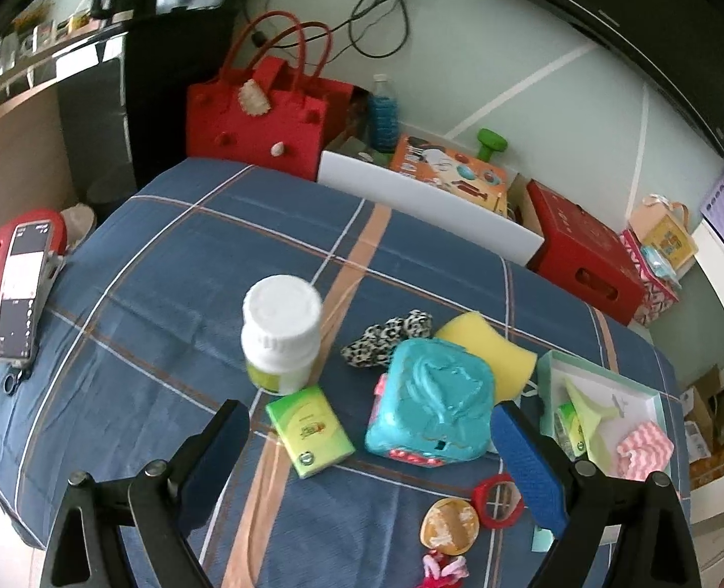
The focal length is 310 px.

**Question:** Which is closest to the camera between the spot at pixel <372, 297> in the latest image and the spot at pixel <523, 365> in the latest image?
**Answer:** The spot at pixel <523, 365> in the latest image.

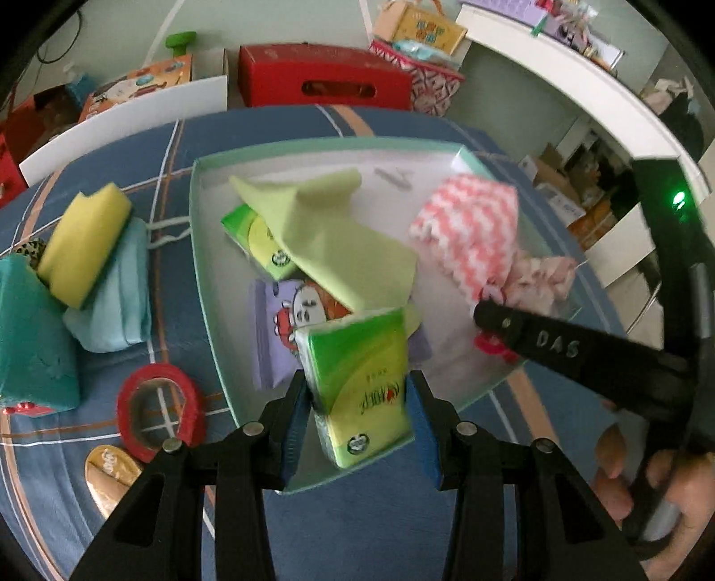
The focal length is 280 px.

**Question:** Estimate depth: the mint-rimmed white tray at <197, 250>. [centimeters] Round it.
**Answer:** 14 centimeters.

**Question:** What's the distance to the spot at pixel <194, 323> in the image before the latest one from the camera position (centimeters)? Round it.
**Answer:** 27 centimeters.

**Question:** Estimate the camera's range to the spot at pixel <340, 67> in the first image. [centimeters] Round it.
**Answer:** 60 centimeters.

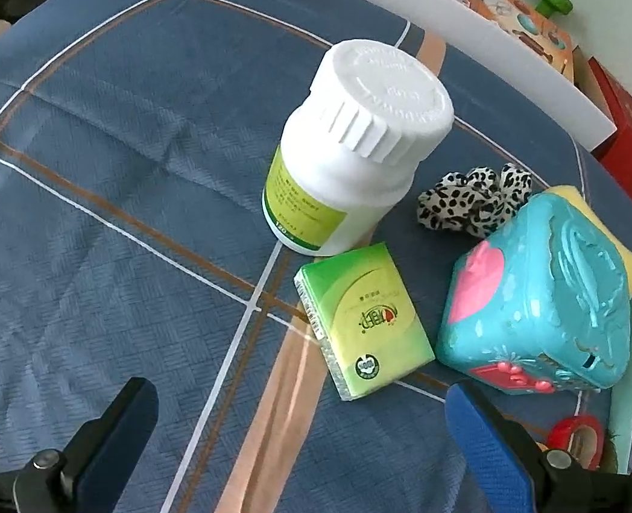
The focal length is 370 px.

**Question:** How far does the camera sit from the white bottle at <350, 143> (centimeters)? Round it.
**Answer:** 12 centimeters.

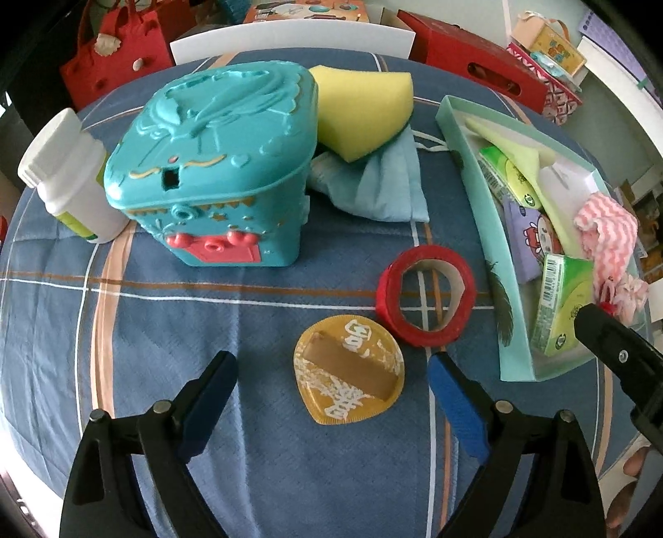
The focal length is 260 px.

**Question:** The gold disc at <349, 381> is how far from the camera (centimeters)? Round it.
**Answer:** 11 centimeters.

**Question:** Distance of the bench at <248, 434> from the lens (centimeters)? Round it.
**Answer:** 11 centimeters.

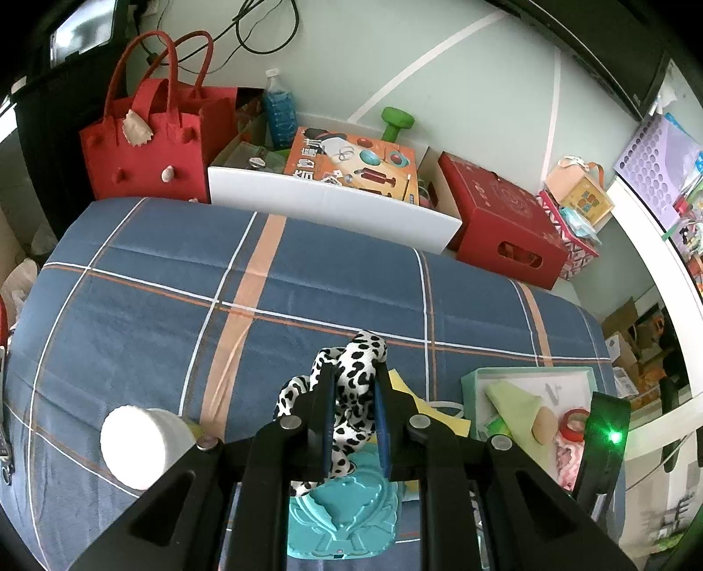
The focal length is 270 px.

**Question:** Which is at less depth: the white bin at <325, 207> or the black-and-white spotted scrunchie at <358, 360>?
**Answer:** The black-and-white spotted scrunchie.

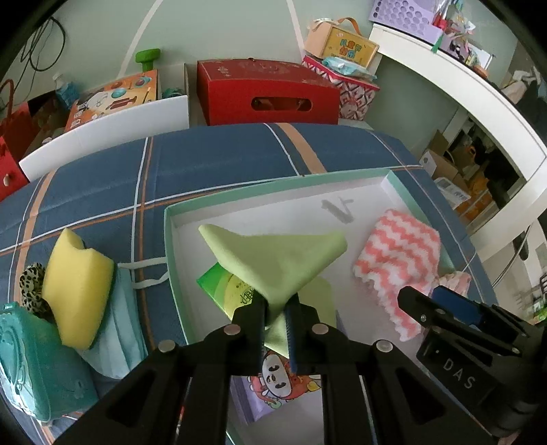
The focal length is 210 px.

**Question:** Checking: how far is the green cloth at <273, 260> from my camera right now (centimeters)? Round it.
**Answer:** 12 centimeters.

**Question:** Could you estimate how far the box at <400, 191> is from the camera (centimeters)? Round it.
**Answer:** 25 centimeters.

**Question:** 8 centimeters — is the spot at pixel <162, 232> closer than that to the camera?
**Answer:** No.

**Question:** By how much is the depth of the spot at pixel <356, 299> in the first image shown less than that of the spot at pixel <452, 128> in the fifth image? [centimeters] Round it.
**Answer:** 19 centimeters.

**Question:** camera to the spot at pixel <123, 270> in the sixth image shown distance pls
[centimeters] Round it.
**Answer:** 14 centimeters.

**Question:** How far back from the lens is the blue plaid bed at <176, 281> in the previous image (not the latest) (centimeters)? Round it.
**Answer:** 25 centimeters.

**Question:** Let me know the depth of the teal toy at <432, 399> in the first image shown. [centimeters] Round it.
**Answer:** 19 centimeters.

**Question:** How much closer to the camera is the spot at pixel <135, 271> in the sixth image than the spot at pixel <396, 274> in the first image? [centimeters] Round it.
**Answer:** 21 centimeters.

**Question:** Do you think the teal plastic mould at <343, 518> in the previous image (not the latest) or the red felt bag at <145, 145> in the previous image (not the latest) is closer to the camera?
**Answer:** The teal plastic mould.

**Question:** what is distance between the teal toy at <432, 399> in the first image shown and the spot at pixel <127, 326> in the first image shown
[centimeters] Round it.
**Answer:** 28 centimeters.

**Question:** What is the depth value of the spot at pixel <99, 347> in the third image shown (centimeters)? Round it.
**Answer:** 14 centimeters.

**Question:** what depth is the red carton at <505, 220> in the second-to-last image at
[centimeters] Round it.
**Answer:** 45 centimeters.

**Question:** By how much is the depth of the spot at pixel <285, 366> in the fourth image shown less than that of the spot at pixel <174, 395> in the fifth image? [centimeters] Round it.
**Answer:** 8 centimeters.

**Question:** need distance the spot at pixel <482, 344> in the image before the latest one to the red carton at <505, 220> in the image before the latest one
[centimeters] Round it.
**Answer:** 29 centimeters.

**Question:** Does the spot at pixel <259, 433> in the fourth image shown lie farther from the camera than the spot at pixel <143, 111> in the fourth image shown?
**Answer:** Yes.

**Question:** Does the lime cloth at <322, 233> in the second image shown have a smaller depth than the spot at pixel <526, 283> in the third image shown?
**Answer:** No.

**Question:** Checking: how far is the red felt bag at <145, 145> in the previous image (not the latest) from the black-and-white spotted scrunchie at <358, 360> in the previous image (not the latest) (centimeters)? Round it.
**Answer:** 46 centimeters.

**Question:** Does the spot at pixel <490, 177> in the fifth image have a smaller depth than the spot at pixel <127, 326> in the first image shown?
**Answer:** No.

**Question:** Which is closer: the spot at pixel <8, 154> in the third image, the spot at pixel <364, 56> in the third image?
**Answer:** The spot at pixel <364, 56> in the third image.

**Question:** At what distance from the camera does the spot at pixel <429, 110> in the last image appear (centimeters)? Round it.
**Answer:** 86 centimeters.

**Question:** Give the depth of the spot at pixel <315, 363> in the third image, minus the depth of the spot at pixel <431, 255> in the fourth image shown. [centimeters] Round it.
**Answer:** 4 centimeters.

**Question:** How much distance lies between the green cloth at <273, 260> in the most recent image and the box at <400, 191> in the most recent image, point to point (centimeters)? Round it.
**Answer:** 24 centimeters.

